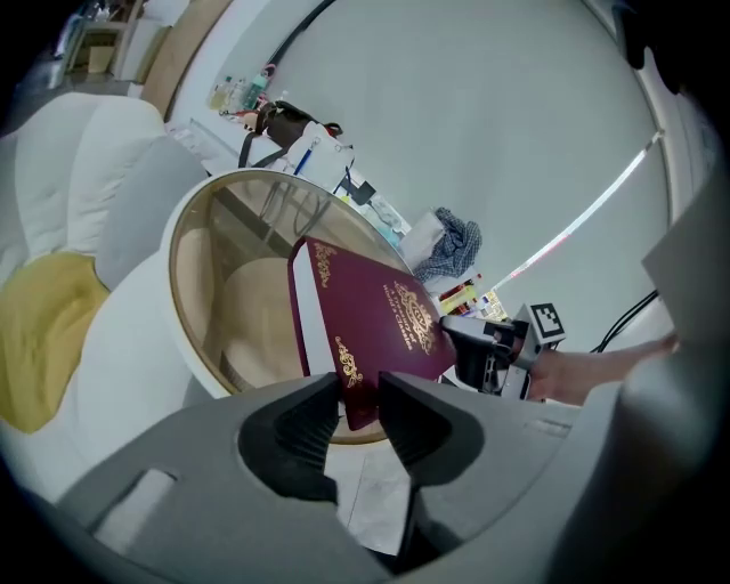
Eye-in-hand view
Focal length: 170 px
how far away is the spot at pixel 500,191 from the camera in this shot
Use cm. 60.2 centimeters
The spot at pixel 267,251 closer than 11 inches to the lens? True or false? false
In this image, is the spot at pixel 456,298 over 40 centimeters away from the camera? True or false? true
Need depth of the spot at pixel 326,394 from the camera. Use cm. 9.2 centimeters
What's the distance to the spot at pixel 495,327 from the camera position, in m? 0.198 meters
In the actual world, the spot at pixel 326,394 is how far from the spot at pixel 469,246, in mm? 713 millimeters
